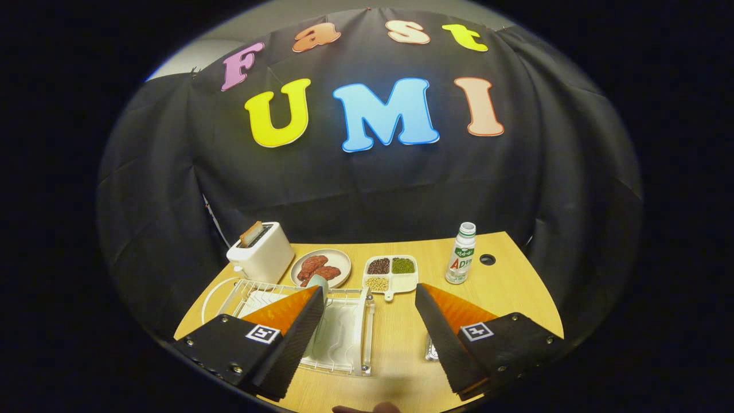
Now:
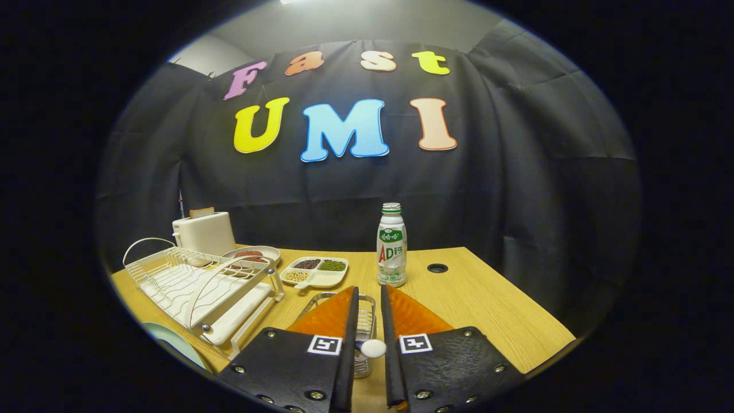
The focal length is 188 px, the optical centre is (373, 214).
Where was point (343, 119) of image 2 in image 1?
[384, 102]
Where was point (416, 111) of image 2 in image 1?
[462, 92]
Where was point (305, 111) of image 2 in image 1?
[335, 93]
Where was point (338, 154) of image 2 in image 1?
[385, 142]
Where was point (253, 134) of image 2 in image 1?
[276, 125]
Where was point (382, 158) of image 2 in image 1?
[432, 144]
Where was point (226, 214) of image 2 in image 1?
[277, 226]
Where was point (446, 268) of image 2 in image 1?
[494, 259]
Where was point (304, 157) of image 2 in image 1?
[346, 147]
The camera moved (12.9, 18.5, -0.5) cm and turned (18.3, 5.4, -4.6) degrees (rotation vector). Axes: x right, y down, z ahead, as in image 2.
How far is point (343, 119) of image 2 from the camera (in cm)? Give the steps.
Match in image 1: (384, 102)
Lens distortion: too large to triangulate
Depth by eye ≈ 66.6 cm
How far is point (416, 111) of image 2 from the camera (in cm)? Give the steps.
Match in image 1: (462, 92)
Lens distortion: too large to triangulate
Depth by eye ≈ 66.0 cm
